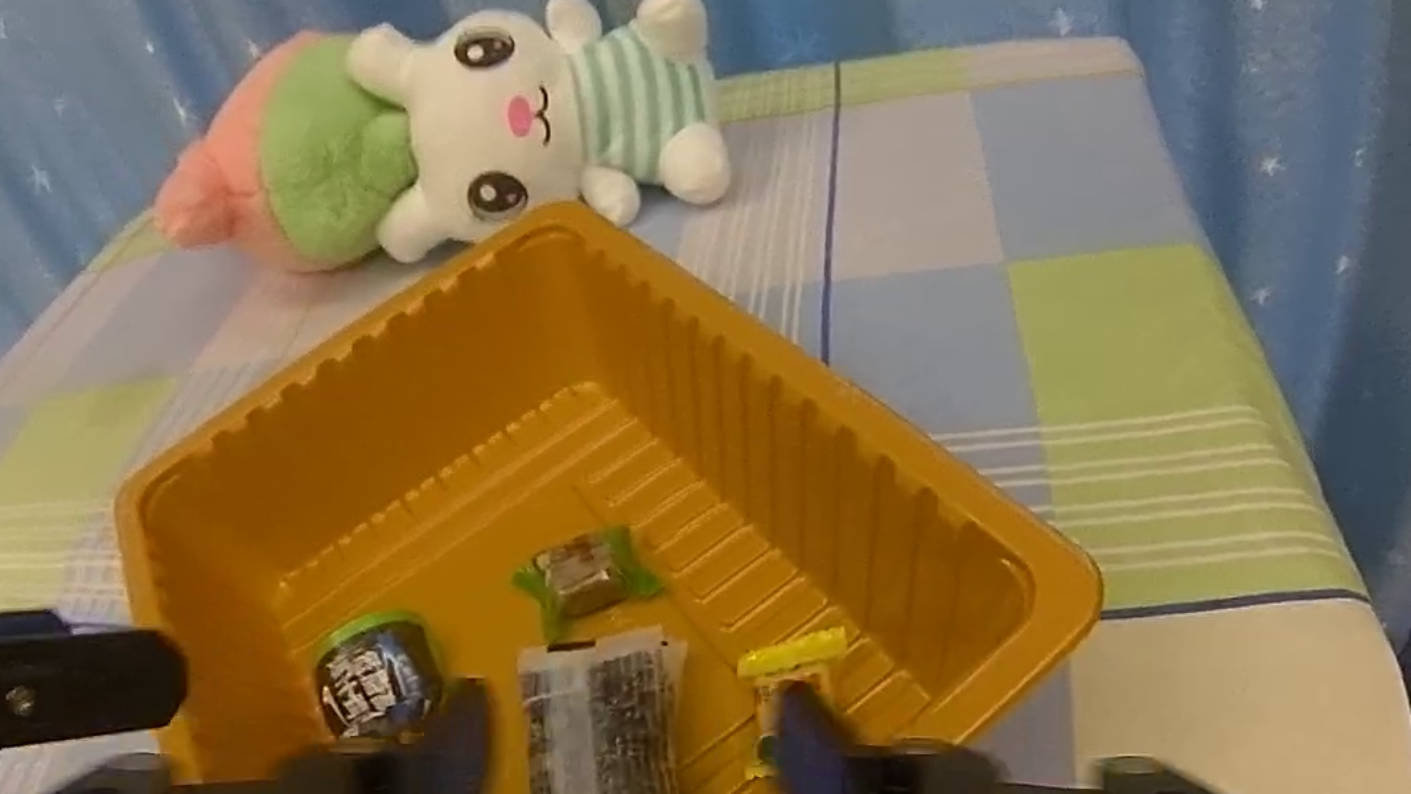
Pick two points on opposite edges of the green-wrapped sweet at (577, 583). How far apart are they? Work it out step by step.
True span ≈ 3.7 cm
Edge pixels: (536, 605), (640, 552)
Span in pixels = sqrt((640 - 536)^2 + (605 - 552)^2) = 117 px
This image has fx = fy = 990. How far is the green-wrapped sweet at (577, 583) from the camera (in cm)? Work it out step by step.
Distance = focal length * true span / span in pixels = 990 * 3.7 / 117 = 31.3 cm
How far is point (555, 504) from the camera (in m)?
0.357
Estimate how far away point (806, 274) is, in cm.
41.3
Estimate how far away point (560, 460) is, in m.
0.373
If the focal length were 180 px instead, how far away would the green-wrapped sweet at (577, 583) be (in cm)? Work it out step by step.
Distance = focal length * true span / span in pixels = 180 * 3.7 / 117 = 5.7 cm
